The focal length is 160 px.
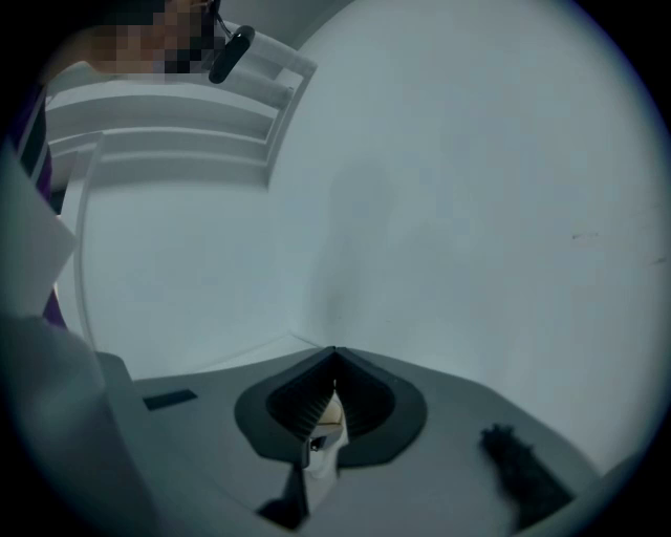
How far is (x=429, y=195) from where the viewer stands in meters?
0.29

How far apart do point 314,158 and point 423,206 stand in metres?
0.43

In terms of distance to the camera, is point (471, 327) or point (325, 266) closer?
point (471, 327)

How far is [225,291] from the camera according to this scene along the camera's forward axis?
24.52 inches

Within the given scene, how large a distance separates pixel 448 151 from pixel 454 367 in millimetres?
476

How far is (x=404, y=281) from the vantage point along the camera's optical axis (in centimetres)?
36.0

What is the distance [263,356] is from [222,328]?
9.06 inches

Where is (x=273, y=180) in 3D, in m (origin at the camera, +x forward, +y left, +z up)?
(0.749, 0.341, 0.463)

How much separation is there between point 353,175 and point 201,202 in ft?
2.23

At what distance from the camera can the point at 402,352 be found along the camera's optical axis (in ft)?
1.24

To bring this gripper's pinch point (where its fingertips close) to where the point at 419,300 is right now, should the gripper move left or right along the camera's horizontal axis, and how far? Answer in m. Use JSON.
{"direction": "right", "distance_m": 0.198}

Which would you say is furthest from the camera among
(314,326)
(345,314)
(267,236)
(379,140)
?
(267,236)

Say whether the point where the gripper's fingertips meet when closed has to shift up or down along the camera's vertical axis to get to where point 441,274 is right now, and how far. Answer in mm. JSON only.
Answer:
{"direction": "up", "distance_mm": 39}

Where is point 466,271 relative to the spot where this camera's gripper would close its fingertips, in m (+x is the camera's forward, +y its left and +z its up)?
(0.156, -0.262, 0.046)

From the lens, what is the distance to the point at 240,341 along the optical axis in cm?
63.5

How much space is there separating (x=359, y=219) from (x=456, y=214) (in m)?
0.24

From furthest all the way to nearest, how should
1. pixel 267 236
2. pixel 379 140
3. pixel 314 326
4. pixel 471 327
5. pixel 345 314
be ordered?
pixel 267 236
pixel 314 326
pixel 345 314
pixel 379 140
pixel 471 327

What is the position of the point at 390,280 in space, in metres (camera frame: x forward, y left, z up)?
(0.385, -0.134, -0.032)

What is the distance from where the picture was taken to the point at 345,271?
483 mm

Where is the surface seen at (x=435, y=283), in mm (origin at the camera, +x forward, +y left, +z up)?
(310, -213, -35)

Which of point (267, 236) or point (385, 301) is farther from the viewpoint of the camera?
point (267, 236)

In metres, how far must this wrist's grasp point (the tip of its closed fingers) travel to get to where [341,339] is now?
0.47

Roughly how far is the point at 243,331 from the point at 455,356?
80.7 centimetres

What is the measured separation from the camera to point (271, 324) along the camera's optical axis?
0.76m

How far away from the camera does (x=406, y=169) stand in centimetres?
31.3

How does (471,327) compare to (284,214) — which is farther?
(284,214)

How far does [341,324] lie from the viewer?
0.53 metres
